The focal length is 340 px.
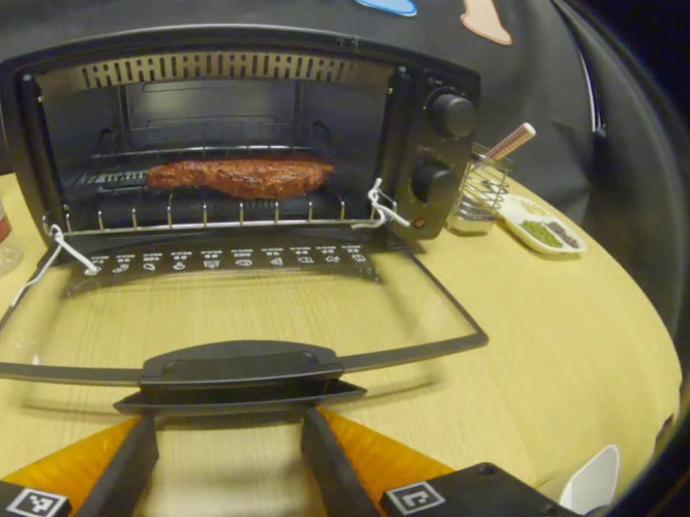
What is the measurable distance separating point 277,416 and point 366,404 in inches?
1.83

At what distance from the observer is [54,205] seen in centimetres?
16.1

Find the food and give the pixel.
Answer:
(240, 174)

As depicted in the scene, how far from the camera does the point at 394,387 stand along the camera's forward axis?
6.69 inches

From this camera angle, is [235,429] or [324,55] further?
[324,55]

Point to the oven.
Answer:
(230,133)

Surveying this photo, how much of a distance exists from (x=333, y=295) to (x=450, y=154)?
0.468ft

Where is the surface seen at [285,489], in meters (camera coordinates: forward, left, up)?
(0.109, 0.014, -0.111)

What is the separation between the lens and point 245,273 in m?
0.216

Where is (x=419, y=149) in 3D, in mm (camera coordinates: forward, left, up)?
(216, -57, 83)

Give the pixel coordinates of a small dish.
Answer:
[542, 230]

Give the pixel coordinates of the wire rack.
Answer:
(199, 213)

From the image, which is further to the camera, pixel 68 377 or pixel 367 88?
pixel 367 88

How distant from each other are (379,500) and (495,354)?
0.162m

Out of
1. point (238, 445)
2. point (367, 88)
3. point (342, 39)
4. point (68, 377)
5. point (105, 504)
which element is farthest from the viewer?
point (367, 88)

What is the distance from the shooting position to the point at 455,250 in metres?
0.308

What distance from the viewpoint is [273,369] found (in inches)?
4.81

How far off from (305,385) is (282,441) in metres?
0.038

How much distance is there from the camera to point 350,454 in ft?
0.328

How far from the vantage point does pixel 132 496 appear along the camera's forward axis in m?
0.068

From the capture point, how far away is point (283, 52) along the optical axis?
16.1 centimetres

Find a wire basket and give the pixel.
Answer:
(478,195)
